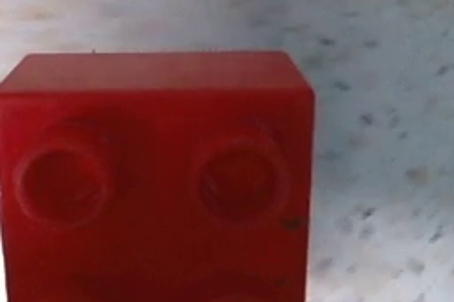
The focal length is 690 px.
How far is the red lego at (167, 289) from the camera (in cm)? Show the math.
Actual size ≈ 3.0 cm
Opposite edges: (7, 289), (304, 289)
Size in pixels = 304 - 7 = 297 px
Depth = focal length * actual size / size in pixels = 690 * 3.0 / 297 = 7.0 cm
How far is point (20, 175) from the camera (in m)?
0.067
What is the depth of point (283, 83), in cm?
6.7
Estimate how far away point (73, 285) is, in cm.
7.1
